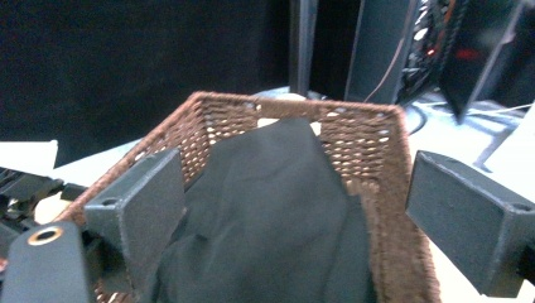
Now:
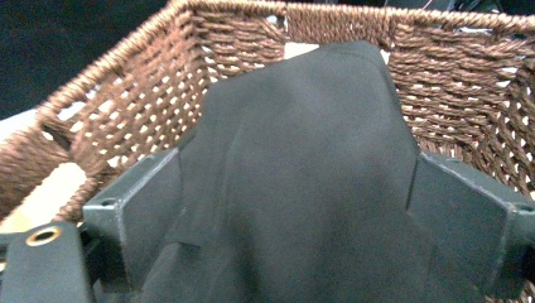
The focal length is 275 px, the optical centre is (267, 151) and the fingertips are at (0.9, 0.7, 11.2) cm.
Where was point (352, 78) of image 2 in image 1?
[294, 138]
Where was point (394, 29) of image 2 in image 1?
[318, 111]
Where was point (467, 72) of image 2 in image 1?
[363, 133]
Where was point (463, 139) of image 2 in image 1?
[375, 175]
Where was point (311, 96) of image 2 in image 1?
[271, 147]
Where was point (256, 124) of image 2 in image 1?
[240, 164]
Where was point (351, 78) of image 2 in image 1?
[294, 138]
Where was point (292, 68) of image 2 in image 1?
[261, 133]
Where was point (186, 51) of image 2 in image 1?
[197, 124]
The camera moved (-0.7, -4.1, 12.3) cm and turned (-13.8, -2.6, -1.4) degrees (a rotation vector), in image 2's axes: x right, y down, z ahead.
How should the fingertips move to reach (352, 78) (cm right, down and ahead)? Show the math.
In image 1: (294, 138)
Lens distortion: small
Without the rotation = (294, 138) rotated by (13.8, 2.6, 1.4) degrees = (309, 70)
Disparity in x = 309 - 352 = -43 px
Pixels from centre = 309 - 267 = 42 px
Depth = (focal length · move right - pixels from centre · move ahead) / disparity = (275 · (-0.7) - 42 · 12.3) / (-43) = (-192.5 - 516.6) / (-43) = -709.1 / (-43) = 16.5 cm
Right of the camera = (x - centre x) · depth / focal length = (352 - 267) · 16.5 / 275 = 5.1 cm
Down from the camera = (y - centre y) · depth / focal length = (78 - 151) · 16.5 / 275 = -4.4 cm
Offset = (right, down, depth) - fingertips = (5.1, -4.4, 16.5) - (0.9, 0.7, 11.2) = (4.2, -5.1, 5.3) cm
Is that point where the fingertips would close? no
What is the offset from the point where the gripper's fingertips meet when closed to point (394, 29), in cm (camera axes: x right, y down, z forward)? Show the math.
In image 1: (318, 111)
Lens distortion: small
Without the rotation = (318, 111) rotated by (13.8, 2.6, 1.4) degrees = (337, 40)
Disparity in x = 337 - 394 = -57 px
Pixels from centre = 337 - 267 = 70 px
Depth = (focal length · move right - pixels from centre · move ahead) / disparity = (275 · (-0.7) - 70 · 12.3) / (-57) = (-192.5 - 861) / (-57) = -1053.5 / (-57) = 18.5 cm
Right of the camera = (x - centre x) · depth / focal length = (394 - 267) · 18.5 / 275 = 8.5 cm
Down from the camera = (y - centre y) · depth / focal length = (29 - 151) · 18.5 / 275 = -8.2 cm
Offset = (right, down, depth) - fingertips = (8.5, -8.2, 18.5) - (0.9, 0.7, 11.2) = (7.6, -8.9, 7.3) cm
Is that point where the fingertips would close? no
